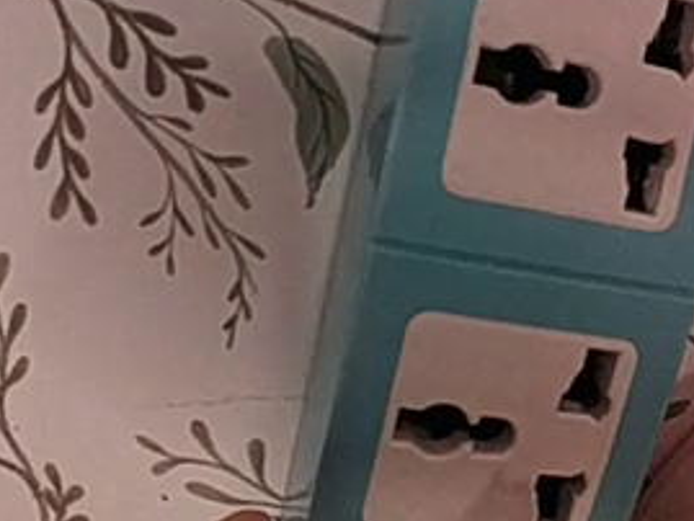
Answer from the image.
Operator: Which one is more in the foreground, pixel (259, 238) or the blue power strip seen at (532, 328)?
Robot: the blue power strip seen at (532, 328)
